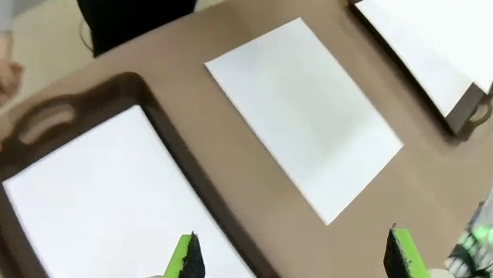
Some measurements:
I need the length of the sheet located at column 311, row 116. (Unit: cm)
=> around 29.2cm
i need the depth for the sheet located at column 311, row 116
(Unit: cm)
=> around 51.8cm
